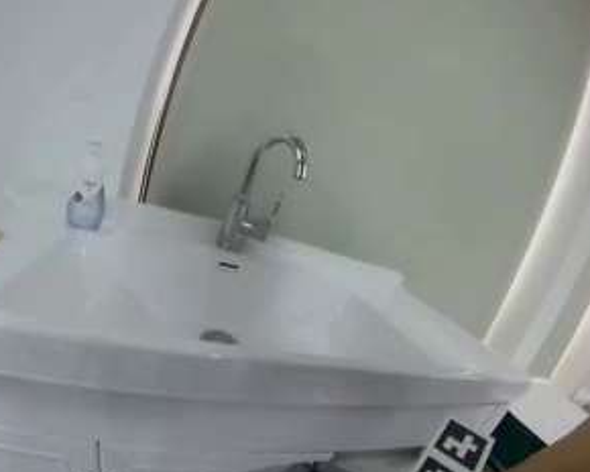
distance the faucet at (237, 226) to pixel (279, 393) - 43.2 centimetres
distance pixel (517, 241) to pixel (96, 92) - 153.4 centimetres
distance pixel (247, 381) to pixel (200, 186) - 65.3 centimetres
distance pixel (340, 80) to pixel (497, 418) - 89.7 centimetres
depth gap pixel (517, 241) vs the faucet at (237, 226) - 54.7 centimetres
